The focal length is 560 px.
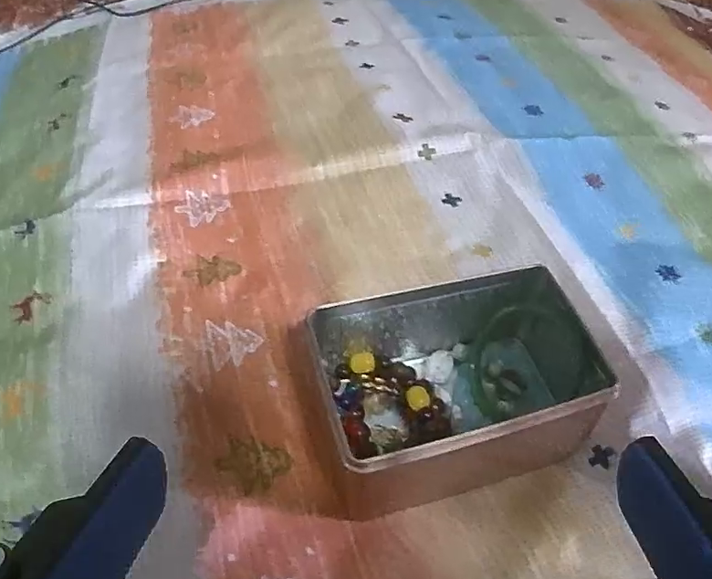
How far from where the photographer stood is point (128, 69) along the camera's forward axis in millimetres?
552

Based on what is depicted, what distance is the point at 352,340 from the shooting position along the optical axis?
310mm

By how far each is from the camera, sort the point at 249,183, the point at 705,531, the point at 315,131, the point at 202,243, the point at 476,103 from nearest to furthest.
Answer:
the point at 705,531
the point at 202,243
the point at 249,183
the point at 315,131
the point at 476,103

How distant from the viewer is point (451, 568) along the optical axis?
24.9cm

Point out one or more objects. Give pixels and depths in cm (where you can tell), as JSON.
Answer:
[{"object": "striped cloth", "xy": [288, 197], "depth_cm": 43.3}, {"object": "dark-red beaded bracelet", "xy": [390, 405]}, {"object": "open metal tin", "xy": [476, 459], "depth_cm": 25.2}, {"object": "green bangle", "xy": [494, 375]}]

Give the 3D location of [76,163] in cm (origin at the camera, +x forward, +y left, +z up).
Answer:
(45.0, 25.2, 11.2)

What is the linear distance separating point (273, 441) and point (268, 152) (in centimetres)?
26.6

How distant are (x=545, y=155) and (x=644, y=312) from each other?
0.594 feet

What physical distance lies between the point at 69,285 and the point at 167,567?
0.700ft

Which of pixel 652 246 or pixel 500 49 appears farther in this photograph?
pixel 500 49

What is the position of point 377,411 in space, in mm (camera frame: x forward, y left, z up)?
(313, -12, -69)

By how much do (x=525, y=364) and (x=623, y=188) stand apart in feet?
0.77

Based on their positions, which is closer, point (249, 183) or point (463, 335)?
point (463, 335)

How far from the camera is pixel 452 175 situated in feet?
1.49

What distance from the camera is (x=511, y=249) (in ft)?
1.32

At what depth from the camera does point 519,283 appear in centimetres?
30.8

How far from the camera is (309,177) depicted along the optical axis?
0.45m

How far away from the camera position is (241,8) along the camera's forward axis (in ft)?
2.16
